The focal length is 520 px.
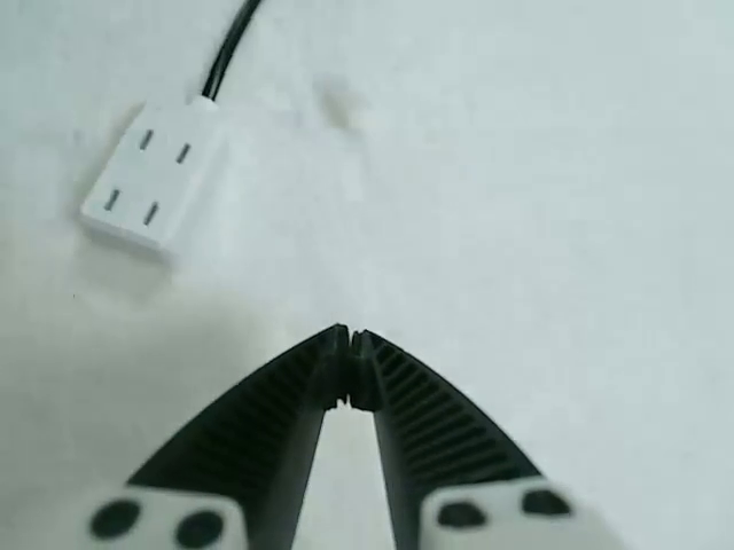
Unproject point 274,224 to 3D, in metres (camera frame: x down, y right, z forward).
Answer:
(-0.015, -0.030, 0.184)

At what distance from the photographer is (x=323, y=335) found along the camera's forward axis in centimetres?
13.1

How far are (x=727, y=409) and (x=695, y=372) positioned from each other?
0.69 inches

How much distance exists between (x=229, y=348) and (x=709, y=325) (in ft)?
0.579

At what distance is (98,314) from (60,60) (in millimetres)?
89

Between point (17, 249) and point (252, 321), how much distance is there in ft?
0.260

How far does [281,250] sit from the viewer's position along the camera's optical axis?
182 millimetres

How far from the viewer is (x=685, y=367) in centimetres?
19.3

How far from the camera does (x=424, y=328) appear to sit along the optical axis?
0.184m

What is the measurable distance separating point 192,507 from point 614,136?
0.201 meters

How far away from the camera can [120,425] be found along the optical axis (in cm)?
16.6

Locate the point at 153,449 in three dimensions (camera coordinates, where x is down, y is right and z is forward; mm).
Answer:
(58, -66, 166)

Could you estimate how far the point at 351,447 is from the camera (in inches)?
6.84

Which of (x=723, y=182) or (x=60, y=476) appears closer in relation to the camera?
(x=60, y=476)

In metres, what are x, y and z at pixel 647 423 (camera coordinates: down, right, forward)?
(0.056, 0.102, 0.187)

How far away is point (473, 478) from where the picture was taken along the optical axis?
3.29 inches

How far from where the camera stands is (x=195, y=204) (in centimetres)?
16.9

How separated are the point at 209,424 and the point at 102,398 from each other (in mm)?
93

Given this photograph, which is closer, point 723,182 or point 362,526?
point 362,526

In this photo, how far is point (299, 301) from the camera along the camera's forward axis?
180mm
